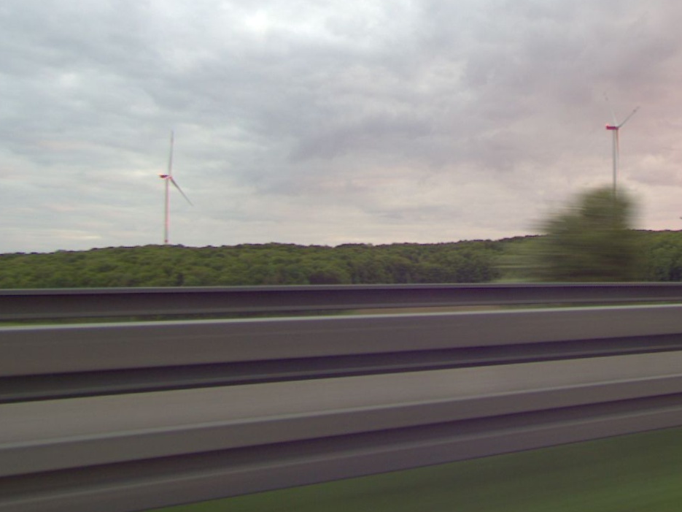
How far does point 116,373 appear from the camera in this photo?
332cm

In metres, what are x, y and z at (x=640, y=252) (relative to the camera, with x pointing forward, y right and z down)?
(25.64, 11.31, -0.14)

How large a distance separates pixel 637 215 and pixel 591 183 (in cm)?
235

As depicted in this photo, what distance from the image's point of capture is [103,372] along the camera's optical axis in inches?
128

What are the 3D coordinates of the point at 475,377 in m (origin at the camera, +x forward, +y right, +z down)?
(8.93, 1.73, 1.48)

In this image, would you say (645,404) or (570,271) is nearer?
(645,404)

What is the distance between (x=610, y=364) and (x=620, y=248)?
55.0 ft

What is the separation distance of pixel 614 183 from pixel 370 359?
2658 centimetres

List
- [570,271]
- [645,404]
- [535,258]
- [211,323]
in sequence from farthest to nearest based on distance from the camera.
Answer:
[535,258], [570,271], [645,404], [211,323]

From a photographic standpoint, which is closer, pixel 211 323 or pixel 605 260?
pixel 211 323

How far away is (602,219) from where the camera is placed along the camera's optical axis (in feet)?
88.2

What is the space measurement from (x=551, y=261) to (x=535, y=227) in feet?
4.90

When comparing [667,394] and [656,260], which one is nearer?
[667,394]

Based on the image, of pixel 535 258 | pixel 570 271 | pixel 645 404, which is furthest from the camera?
pixel 535 258

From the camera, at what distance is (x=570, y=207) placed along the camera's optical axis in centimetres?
2909

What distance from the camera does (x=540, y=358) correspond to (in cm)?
618

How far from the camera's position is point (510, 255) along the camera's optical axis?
2755cm

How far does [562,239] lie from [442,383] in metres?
19.1

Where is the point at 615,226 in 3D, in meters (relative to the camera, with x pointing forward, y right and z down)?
(25.18, 10.12, -1.04)

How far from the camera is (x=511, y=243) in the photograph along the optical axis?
28235 mm

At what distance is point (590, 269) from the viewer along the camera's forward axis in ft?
83.2

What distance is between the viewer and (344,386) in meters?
8.33

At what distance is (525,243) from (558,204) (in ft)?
6.46
